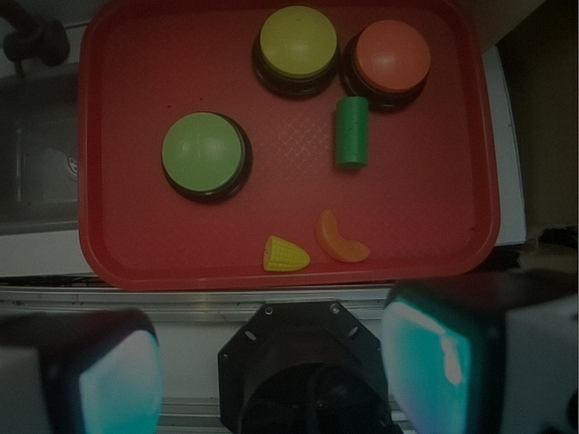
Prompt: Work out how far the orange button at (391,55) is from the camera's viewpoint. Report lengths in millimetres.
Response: 268 millimetres

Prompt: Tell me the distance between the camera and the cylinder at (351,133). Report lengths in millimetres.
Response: 273 millimetres

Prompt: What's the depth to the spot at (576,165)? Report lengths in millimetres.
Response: 260 millimetres

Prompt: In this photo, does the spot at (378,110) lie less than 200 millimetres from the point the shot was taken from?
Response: no

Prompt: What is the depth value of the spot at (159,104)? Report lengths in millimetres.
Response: 305 millimetres

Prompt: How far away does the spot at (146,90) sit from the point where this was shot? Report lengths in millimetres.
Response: 306 millimetres

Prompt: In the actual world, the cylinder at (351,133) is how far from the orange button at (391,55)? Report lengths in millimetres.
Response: 82 millimetres

